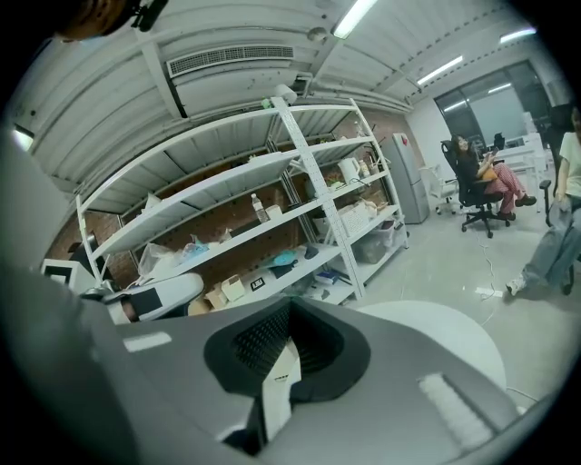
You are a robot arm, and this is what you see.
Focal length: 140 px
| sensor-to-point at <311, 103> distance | 1.67 m |
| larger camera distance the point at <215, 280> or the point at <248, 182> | The point at <215, 280> |
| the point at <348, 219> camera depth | 1.12 m |
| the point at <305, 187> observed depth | 1.58 m |
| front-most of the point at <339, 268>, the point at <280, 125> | The point at <280, 125> |
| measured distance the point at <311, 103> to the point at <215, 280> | 2.78 m |
